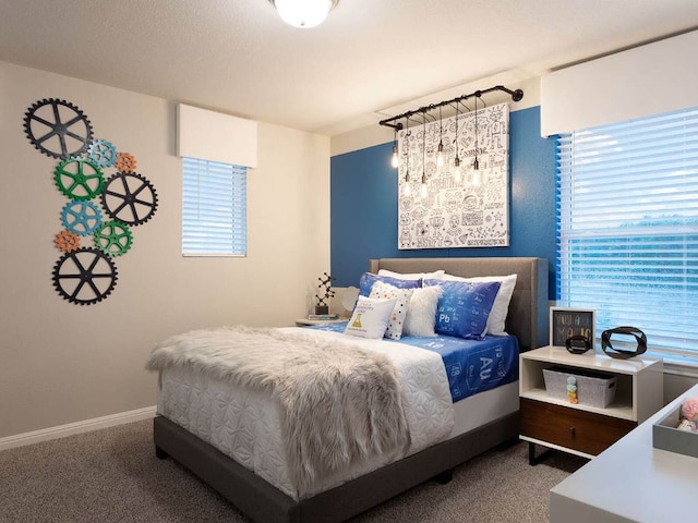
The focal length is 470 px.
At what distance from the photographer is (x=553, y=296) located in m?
3.30

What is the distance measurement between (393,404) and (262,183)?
283 centimetres

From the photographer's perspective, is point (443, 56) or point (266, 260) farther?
point (266, 260)

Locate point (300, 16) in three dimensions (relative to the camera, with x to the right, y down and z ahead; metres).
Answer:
(-0.24, -1.23, 2.36)

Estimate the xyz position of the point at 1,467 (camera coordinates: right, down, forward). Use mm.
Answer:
(-2082, 1239, 2799)

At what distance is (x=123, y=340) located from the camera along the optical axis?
3.59 meters

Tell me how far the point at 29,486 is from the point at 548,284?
3.41 m

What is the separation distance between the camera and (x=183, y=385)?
2664mm

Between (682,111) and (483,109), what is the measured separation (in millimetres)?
1286

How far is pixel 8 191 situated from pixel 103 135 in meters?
0.74

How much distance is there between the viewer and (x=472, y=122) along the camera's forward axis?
364 cm

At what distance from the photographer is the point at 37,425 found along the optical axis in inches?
126

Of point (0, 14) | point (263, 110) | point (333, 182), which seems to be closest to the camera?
point (0, 14)

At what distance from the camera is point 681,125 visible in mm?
2721

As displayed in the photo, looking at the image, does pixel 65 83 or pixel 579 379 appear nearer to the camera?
pixel 579 379

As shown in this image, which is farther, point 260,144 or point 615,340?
point 260,144

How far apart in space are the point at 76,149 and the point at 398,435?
117 inches

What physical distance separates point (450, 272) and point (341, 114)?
1.78m

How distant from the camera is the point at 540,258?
10.6 feet

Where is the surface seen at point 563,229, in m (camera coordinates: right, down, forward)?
(1.49, -0.22, 3.26)

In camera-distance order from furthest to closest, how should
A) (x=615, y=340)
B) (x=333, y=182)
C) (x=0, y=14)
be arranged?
(x=333, y=182) → (x=615, y=340) → (x=0, y=14)

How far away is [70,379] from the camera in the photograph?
3.35 metres

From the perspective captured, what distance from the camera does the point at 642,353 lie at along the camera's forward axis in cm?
267
